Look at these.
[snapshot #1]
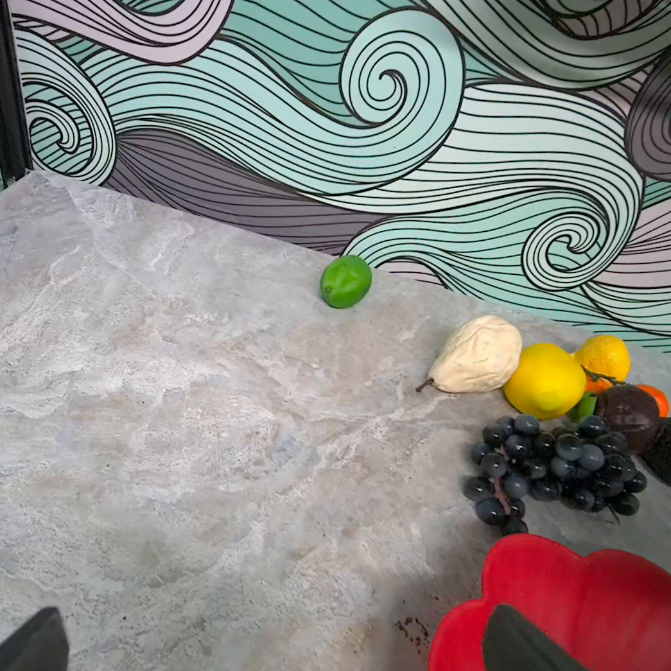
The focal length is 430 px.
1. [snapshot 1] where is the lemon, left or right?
Right.
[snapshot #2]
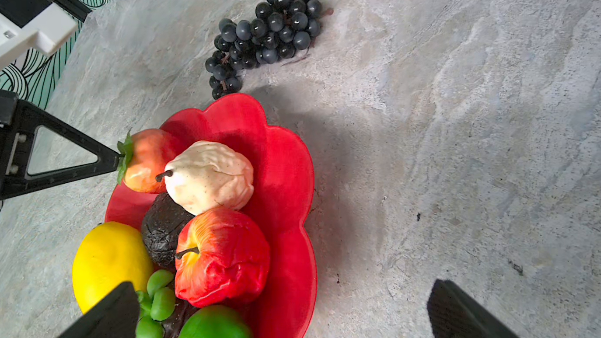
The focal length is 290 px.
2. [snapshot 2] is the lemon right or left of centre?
Left.
